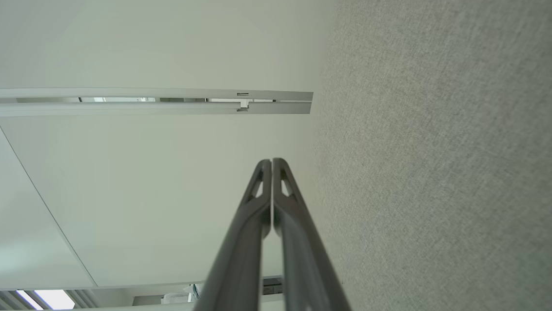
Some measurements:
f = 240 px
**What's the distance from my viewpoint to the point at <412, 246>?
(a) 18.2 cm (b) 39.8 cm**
(a) 18.2 cm

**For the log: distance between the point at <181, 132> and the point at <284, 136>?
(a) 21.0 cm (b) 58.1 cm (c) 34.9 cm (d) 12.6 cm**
(c) 34.9 cm

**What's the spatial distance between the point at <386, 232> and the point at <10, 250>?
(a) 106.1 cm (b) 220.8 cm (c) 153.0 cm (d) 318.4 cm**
(c) 153.0 cm

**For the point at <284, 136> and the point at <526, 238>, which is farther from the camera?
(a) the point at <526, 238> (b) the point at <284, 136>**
(b) the point at <284, 136>

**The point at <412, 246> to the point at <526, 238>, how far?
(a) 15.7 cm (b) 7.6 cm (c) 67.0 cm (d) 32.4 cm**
(b) 7.6 cm

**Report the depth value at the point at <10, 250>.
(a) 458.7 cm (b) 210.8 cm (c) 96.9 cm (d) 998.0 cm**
(c) 96.9 cm

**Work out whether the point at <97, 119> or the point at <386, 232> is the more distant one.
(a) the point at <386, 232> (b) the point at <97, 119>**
(b) the point at <97, 119>

